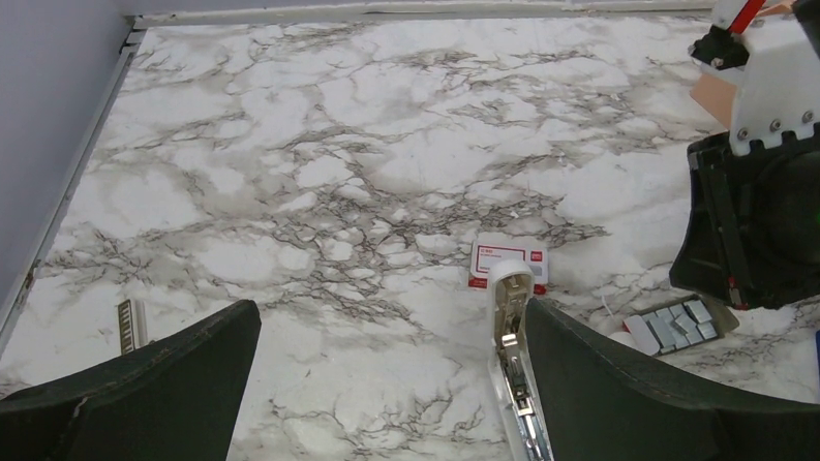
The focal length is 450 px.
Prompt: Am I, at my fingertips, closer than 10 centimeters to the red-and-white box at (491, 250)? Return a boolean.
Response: False

